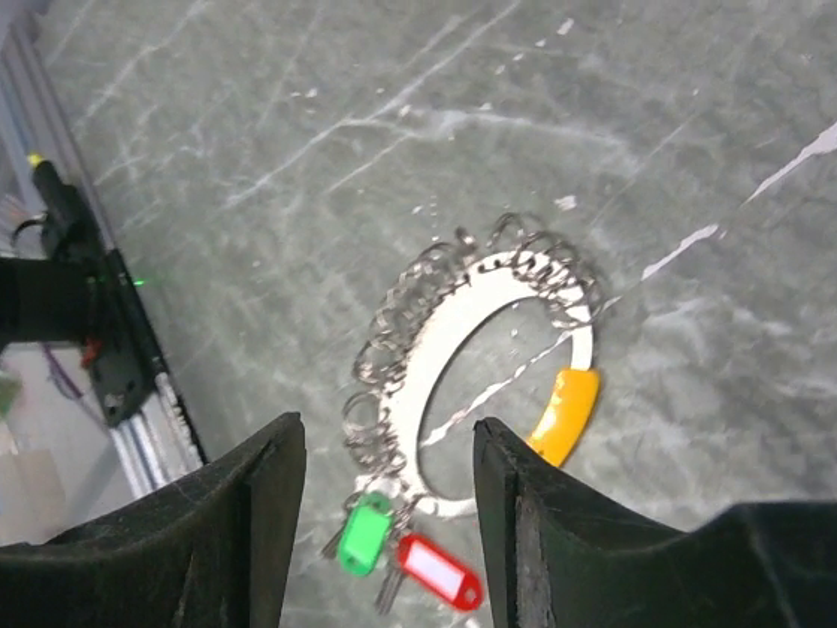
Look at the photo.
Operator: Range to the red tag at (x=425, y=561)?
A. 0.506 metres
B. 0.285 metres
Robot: B
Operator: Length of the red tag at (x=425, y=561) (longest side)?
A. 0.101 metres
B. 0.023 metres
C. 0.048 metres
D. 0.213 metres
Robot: C
